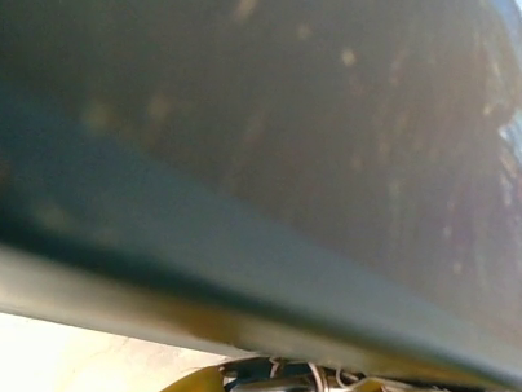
Prompt: the point at <334, 384> vs the point at <91, 335>, which is further away
Response: point at <91, 335>

Prompt: How far does the camera sit from the point at <70, 370>? In centimeters, please. Leave out the unit.
Response: 14.3

Prompt: What's the distance to the point at <71, 370> from the camera position? In centimeters, please. Leave out the unit.
Response: 14.3

Prompt: Give the depth of the point at <84, 372> relative to the camera. In centimeters, please. Leave out the unit.
Response: 14.7

Prompt: Where along the depth axis is the point at <152, 357>, counting from the camera? In centimeters, please. Leave out the unit.
Response: 16.6

Prompt: The point at <33, 371> — depth? In centimeters, please. Leave out the unit.
Response: 13.4

Prompt: In three-dimensional space, how far apart are the point at <71, 370> and the point at <33, 371>? In centimeters, please. Leave out the unit.
Response: 1.1

